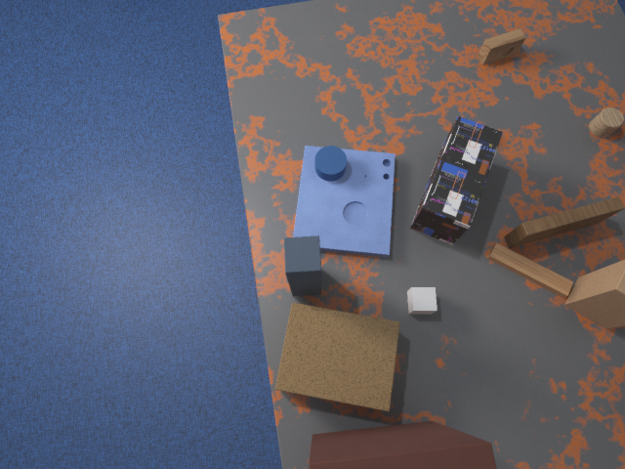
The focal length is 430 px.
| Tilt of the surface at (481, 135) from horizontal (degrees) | 0 |
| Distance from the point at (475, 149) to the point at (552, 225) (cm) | 14.5 |
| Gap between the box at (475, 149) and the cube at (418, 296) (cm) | 7.9 |
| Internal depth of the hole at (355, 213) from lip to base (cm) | 0.5 |
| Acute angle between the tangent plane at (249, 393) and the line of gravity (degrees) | 90 |
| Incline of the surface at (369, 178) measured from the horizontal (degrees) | 2 |
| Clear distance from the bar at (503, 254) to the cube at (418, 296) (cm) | 10.0 |
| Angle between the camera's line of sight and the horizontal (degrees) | 72 |
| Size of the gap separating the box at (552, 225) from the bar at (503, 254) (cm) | 0.7 |
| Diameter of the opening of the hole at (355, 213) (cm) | 3.8 |
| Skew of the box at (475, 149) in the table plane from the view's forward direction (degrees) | 26 |
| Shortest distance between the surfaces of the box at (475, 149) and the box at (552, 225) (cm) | 6.6 |
